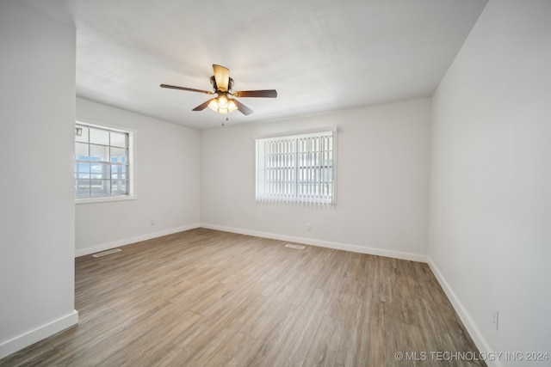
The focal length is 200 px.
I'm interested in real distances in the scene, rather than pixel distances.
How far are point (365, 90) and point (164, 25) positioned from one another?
2596 mm

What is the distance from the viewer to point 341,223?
379 cm

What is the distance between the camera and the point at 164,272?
9.12ft

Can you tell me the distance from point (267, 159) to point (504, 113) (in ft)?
12.0

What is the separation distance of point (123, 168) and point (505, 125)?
5397mm

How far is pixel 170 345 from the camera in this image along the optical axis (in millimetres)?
1562

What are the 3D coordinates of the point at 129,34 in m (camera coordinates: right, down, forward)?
(-1.36, -1.39, 1.86)

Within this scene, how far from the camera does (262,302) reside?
212cm

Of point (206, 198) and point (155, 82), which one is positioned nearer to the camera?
point (155, 82)

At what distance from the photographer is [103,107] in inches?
143

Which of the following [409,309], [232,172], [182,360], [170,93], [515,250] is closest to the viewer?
[515,250]

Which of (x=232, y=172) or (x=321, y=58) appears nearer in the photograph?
(x=321, y=58)

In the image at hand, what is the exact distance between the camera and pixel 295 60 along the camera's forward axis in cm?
222

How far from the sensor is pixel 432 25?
67.0 inches

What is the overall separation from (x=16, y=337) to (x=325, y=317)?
2.47m

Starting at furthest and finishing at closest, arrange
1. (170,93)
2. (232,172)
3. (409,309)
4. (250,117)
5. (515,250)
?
(232,172) → (250,117) → (170,93) → (409,309) → (515,250)

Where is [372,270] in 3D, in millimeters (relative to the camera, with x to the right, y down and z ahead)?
(1413, 1268, 2912)

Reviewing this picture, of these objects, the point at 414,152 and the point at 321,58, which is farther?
the point at 414,152

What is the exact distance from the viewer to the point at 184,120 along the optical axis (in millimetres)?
4543

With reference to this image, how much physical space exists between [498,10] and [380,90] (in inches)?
62.9

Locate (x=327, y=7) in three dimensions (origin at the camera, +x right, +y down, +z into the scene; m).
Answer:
(0.40, -1.36, 1.53)

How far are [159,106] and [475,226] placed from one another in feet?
15.2

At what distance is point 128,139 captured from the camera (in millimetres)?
4125
